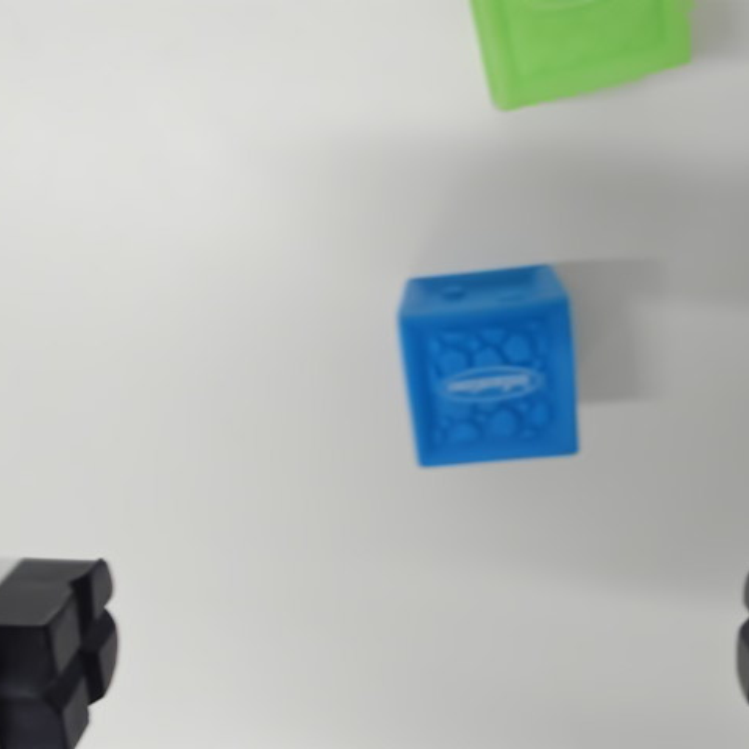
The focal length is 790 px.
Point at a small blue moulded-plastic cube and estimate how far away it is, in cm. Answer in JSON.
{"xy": [489, 367], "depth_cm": 24.8}
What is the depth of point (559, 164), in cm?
27.5
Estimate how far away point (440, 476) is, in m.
0.315
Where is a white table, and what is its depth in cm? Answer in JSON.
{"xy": [167, 312], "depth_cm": 29.5}
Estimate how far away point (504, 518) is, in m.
0.320
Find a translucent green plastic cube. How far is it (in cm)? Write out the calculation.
Pixel: (581, 47)
Edges: (481, 55), (690, 55)
Size in the image = 690 - 481 = 209 px
Actual size: about 5.8 cm
Distance from the camera = focal length * actual size / size in the image = 790 * 5.8 / 209 = 21.9 cm
